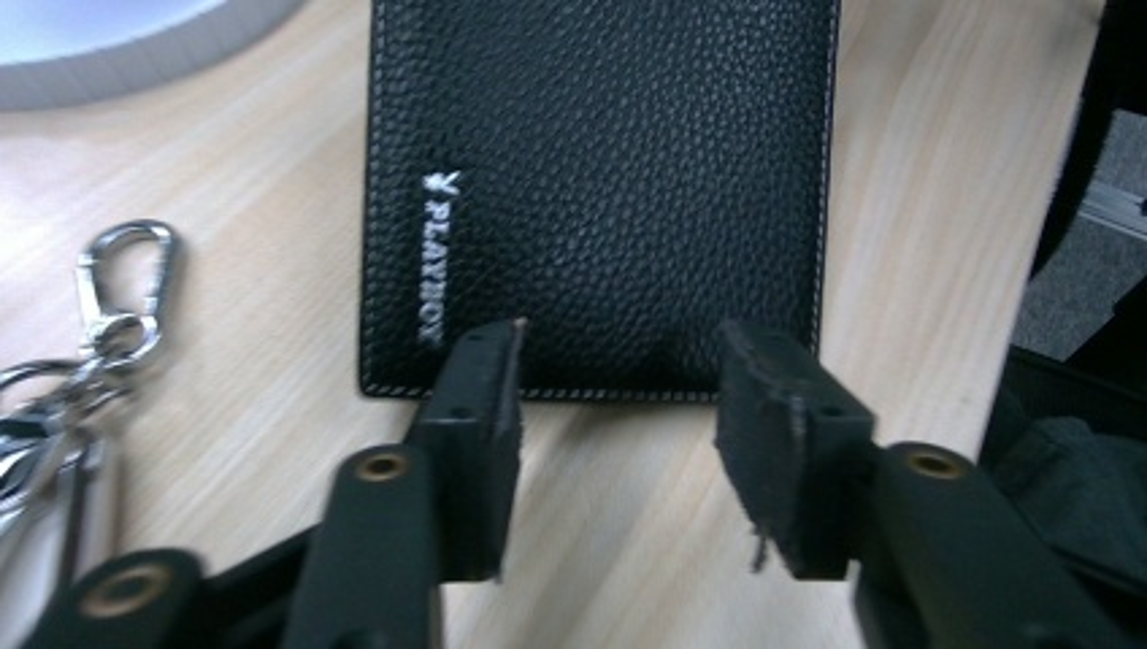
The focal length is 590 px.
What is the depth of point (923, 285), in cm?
15.8
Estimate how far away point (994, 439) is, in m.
0.23
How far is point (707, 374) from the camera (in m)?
0.13
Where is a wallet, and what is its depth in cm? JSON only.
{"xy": [596, 190], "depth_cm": 13.0}
